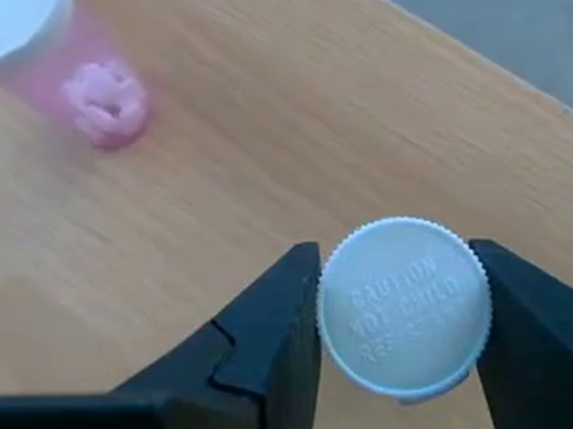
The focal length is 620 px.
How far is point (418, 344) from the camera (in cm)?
9.0
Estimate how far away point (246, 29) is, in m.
0.17
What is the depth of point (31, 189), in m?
0.16
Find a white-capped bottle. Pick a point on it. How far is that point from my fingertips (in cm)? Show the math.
Where the fingertips would meet: at (403, 266), depth ≈ 10.9 cm
White-capped bottle: at (401, 307), depth ≈ 9.2 cm
Forward = object depth - fingertip depth = 9.2 - 10.9 = -1.7 cm
Right of the fingertips ≈ -0.2 cm
Down from the fingertips ≈ 0.3 cm
Straight-line distance = √(forward² + right² + down²) = √((-1.7)² + (-0.2)² + 0.3²) = 1.7 cm
